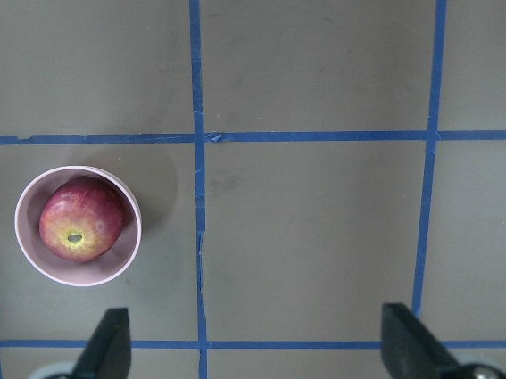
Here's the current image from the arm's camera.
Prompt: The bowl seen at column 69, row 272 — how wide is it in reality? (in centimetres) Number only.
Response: 11.6

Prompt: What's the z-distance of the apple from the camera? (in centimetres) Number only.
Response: 37.1

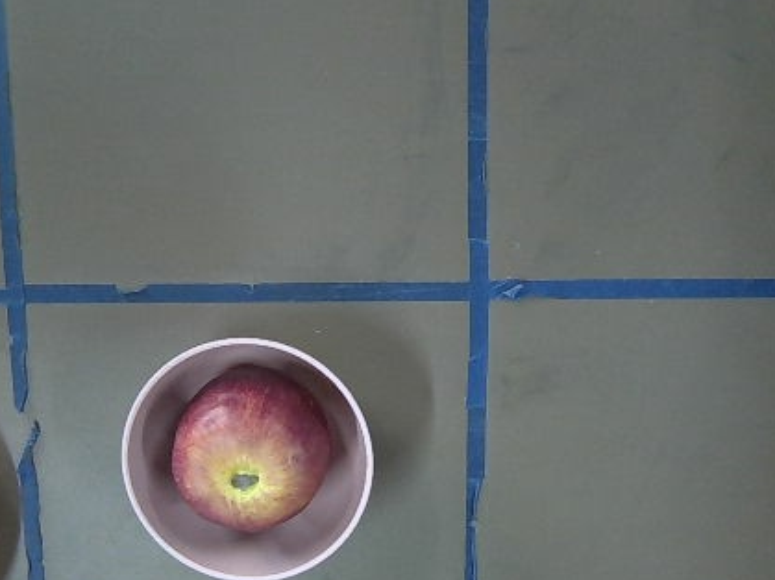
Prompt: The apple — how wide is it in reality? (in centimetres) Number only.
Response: 7.5

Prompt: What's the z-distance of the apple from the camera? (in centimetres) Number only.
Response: 38.9

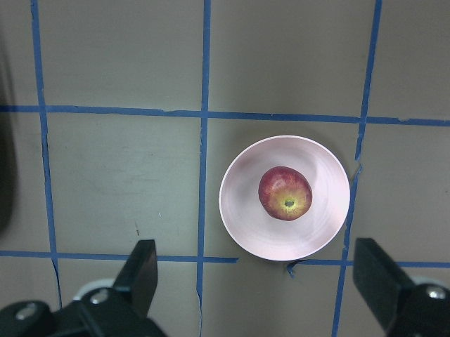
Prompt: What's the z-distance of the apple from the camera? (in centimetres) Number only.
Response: 43.6

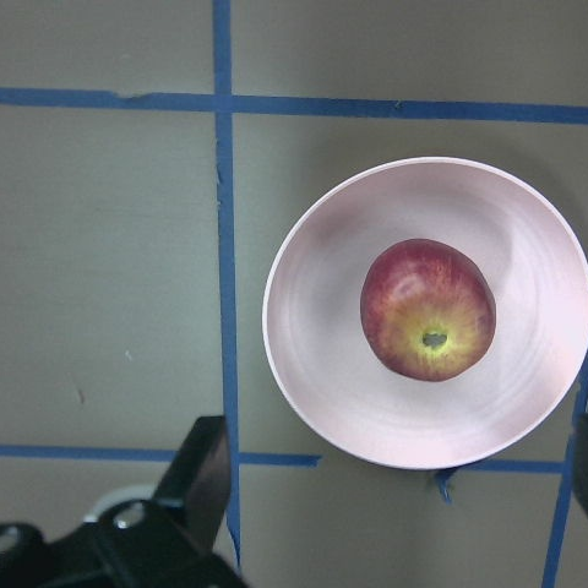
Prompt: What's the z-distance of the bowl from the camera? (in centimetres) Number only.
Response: 37.7

